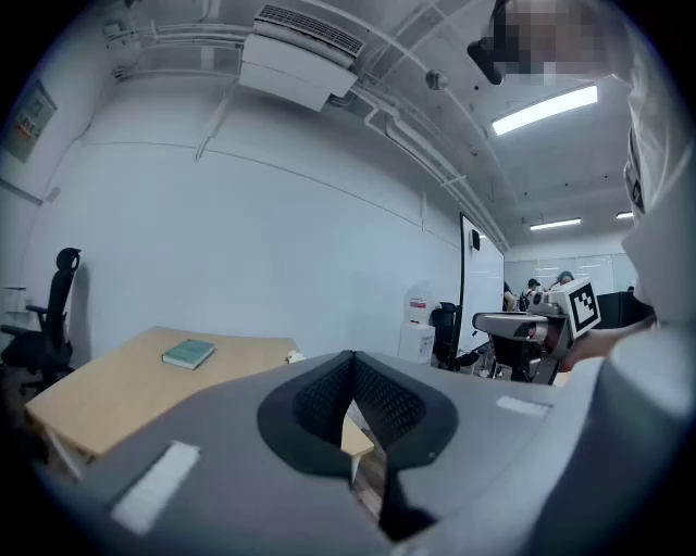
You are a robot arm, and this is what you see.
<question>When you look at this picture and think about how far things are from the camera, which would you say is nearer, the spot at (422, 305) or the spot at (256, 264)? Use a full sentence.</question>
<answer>Out of the spot at (422, 305) and the spot at (256, 264), closest to the camera is the spot at (256, 264).</answer>
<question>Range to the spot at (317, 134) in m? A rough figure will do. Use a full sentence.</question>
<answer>In this image, the depth of the spot at (317, 134) is roughly 1.4 metres.</answer>
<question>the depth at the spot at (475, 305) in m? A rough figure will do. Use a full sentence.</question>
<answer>In this image, the depth of the spot at (475, 305) is roughly 0.9 metres.</answer>
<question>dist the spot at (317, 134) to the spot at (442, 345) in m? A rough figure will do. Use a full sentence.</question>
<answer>The direct distance between the spot at (317, 134) and the spot at (442, 345) works out to 2.9 metres.</answer>
